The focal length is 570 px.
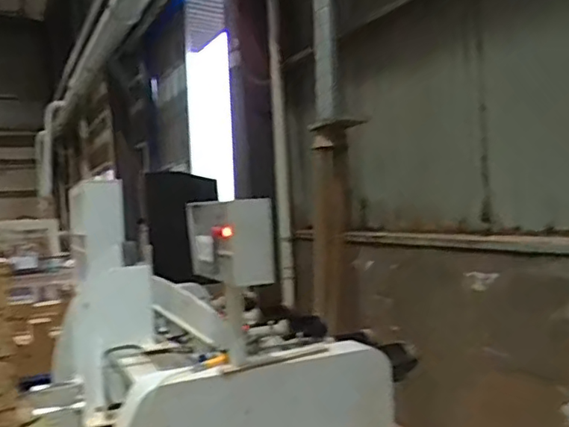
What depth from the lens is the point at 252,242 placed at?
1.68 m

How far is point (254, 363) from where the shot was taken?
70.54 inches

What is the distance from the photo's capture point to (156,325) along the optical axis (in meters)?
2.81

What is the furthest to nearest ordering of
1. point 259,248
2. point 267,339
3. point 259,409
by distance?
point 267,339 → point 259,409 → point 259,248

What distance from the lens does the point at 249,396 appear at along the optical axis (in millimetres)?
1830

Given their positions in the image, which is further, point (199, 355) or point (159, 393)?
point (199, 355)

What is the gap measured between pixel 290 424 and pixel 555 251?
1504mm

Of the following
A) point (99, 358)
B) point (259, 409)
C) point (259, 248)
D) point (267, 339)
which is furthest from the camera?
point (99, 358)

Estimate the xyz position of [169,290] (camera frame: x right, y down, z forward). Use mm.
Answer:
(-557, 369, 2759)

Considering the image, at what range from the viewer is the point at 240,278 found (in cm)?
170.7

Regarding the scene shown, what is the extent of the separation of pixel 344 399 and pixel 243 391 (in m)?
0.35

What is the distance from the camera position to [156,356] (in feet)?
8.26

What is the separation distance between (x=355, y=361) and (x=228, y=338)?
42.2 centimetres

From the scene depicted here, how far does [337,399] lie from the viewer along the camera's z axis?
1918mm

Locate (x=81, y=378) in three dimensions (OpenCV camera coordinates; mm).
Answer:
(-936, 760, 2640)

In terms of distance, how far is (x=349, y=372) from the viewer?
187.4cm

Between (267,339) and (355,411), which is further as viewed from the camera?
(267,339)

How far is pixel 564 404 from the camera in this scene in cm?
257.5

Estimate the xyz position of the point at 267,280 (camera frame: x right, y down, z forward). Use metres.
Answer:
(-0.050, 0.198, 1.691)

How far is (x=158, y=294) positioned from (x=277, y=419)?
111.4 cm

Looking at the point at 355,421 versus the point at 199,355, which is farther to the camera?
the point at 199,355

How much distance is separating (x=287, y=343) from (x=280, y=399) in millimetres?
505

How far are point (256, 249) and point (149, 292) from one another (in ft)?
4.28
